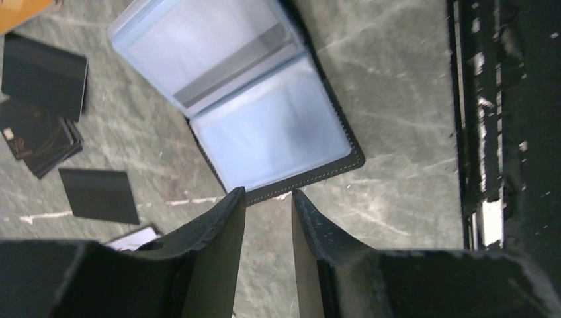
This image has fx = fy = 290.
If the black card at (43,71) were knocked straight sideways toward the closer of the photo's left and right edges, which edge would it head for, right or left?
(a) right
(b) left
(b) left
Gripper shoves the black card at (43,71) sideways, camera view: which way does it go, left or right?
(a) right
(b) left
(b) left
